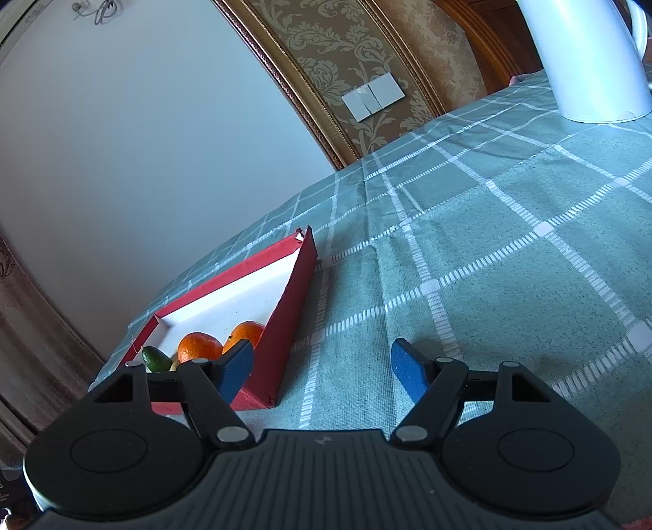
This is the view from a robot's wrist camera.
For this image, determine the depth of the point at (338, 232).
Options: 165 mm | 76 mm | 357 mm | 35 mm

357 mm

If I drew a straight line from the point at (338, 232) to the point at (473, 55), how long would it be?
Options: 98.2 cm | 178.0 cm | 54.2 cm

98.2 cm

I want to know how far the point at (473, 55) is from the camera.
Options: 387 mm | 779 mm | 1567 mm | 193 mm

779 mm

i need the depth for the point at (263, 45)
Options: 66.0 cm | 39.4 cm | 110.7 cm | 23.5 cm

66.0 cm

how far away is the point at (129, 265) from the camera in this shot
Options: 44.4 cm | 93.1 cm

93.1 cm

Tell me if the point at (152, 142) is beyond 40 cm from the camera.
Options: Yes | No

Yes

